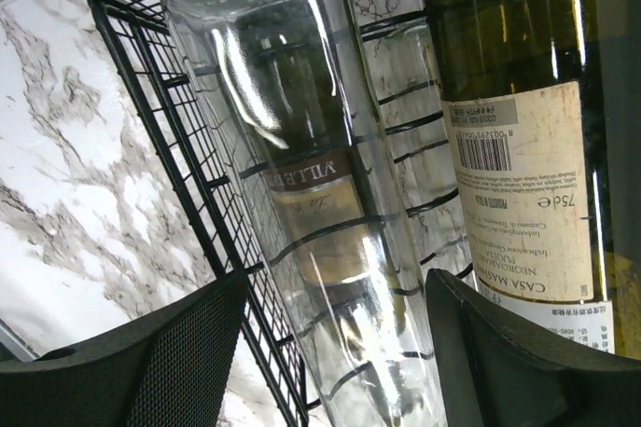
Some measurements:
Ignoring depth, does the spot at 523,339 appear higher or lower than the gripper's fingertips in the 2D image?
Lower.

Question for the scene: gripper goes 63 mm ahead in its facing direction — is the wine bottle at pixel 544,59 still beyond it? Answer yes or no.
No.

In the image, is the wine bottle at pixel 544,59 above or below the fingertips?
Above.

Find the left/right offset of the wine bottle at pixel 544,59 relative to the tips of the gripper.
2.5 in right.

